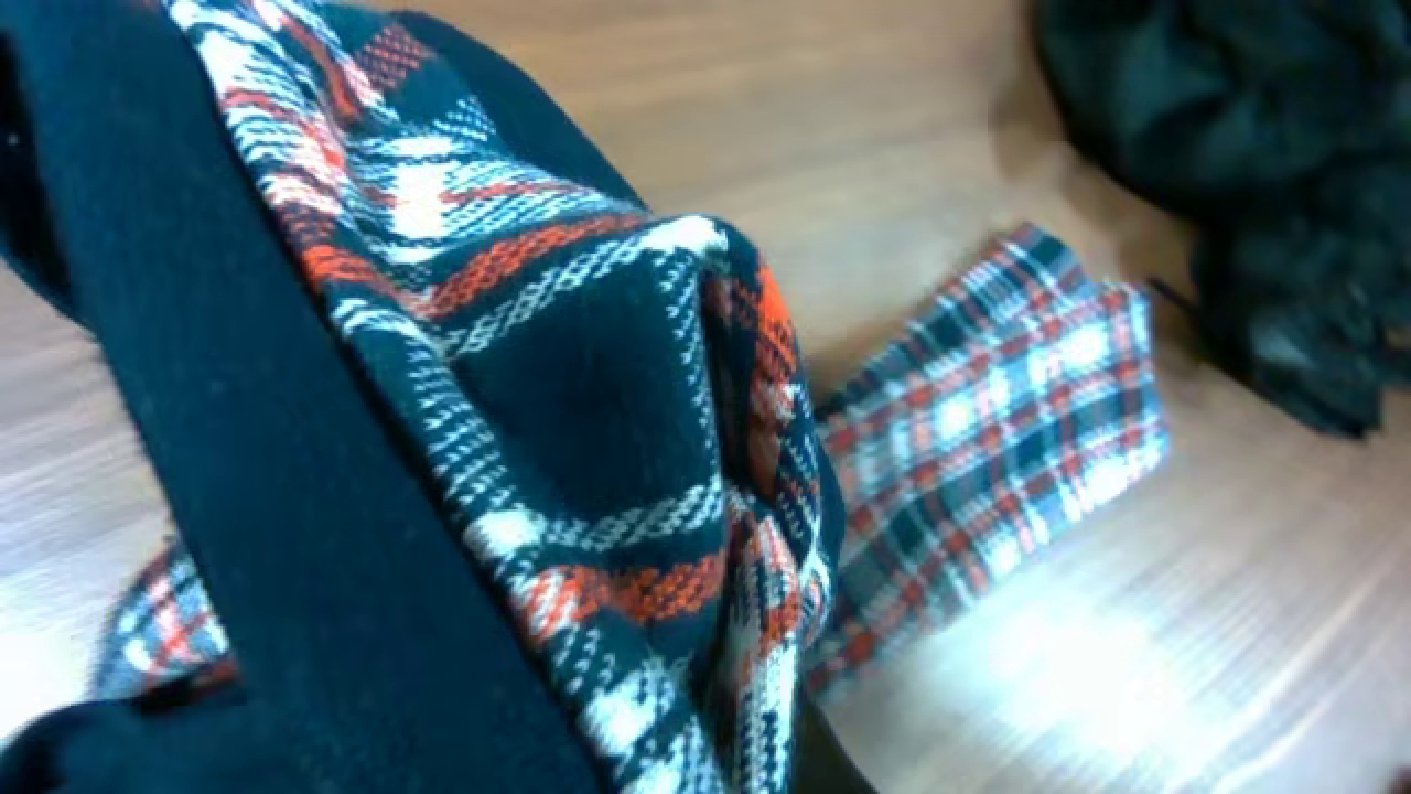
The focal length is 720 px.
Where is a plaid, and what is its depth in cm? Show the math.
Pixel: (997, 428)
Edges: (875, 358), (1025, 557)
Apparent size = √((1025 - 875)² + (557 - 358)²) = 249 px
Real size ≈ 12.1 cm
Distance = focal length · real size / apparent size = 720 · 12.1 / 249 = 35.0 cm
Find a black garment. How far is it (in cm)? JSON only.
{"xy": [1237, 100], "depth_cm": 39.7}
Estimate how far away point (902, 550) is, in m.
0.31
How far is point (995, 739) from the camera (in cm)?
34.3
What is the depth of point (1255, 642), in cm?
43.2
